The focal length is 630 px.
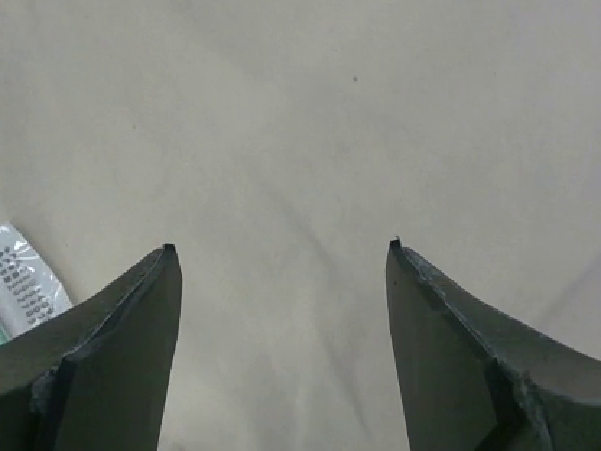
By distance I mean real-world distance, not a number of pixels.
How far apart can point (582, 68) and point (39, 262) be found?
269 millimetres

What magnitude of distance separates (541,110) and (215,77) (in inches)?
6.13

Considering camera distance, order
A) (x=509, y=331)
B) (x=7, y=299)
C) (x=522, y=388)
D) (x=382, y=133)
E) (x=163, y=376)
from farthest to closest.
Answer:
(x=382, y=133) > (x=7, y=299) > (x=163, y=376) > (x=509, y=331) > (x=522, y=388)

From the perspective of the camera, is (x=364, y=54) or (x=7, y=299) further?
(x=364, y=54)

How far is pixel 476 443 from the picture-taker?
82mm

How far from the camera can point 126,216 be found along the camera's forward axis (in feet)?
0.899

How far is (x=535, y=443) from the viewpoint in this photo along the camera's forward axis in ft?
0.205

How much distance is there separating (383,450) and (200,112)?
0.551 feet

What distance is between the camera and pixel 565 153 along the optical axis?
0.970 ft

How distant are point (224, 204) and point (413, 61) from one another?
0.114 meters

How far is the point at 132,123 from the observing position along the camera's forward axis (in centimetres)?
28.1

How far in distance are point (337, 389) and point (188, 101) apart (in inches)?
5.66

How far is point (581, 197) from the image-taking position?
293mm

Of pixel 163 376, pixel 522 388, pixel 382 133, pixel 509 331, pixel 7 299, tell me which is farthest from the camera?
pixel 382 133

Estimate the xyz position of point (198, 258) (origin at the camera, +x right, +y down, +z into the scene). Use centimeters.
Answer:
(-4.5, 1.4, 27.4)

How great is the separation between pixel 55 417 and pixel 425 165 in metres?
0.239

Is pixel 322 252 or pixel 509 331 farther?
pixel 322 252

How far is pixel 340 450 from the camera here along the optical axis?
26.6 centimetres

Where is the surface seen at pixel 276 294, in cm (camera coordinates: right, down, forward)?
(-1.0, 2.9, 27.4)

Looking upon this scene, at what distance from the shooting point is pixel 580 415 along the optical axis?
5.3 cm

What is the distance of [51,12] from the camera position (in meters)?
0.286

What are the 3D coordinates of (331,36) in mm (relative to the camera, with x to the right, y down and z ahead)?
(15, -91, 296)

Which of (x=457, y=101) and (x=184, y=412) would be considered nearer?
(x=184, y=412)
